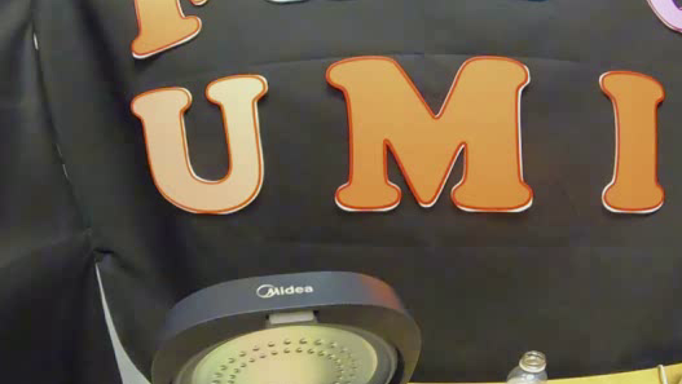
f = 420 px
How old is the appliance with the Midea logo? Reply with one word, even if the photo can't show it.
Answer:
Unknown
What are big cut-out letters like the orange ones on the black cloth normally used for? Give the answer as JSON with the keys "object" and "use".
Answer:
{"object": "cut-out letters", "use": "spelling out words on a display or sign"}
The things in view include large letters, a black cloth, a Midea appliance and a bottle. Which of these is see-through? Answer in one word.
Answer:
Bottle
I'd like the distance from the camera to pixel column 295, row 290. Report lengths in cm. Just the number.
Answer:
27.5
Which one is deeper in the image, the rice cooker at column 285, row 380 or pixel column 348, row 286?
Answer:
rice cooker at column 285, row 380
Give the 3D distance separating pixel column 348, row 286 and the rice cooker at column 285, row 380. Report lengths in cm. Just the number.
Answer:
14.3
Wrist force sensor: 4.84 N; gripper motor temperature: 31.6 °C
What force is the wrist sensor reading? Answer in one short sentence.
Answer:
The wrist force sensor reads 4.84 N.
